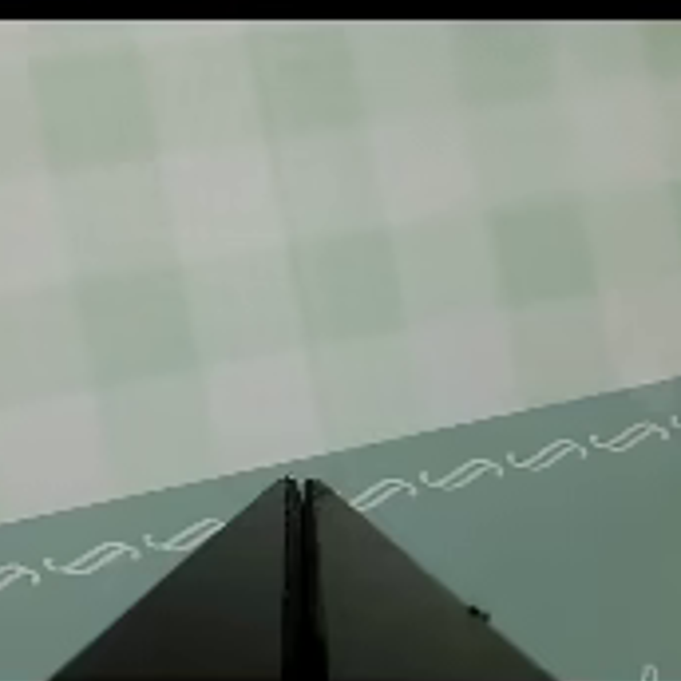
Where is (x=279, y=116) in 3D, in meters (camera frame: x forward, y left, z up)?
(0.352, 0.023, 0.082)

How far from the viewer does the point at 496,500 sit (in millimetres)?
362

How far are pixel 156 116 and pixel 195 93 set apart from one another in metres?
0.017

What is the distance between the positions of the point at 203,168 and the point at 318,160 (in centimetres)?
4.3

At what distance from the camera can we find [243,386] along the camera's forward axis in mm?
344

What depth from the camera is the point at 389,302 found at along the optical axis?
35.7cm

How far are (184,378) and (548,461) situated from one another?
0.467ft

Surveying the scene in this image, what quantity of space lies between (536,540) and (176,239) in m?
0.176

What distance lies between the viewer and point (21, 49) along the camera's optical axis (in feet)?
1.099

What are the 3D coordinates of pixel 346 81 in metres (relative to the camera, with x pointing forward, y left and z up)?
(0.358, -0.002, 0.097)

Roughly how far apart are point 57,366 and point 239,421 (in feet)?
0.220

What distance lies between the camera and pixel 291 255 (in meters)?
0.350

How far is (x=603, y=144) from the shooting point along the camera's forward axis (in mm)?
378

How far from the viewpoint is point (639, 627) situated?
36.9 cm

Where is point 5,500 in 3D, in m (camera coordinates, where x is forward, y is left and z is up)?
(0.325, 0.116, -0.056)

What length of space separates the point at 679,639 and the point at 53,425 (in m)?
0.252

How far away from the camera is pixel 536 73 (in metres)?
0.373

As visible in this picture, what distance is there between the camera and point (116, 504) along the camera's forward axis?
0.332m
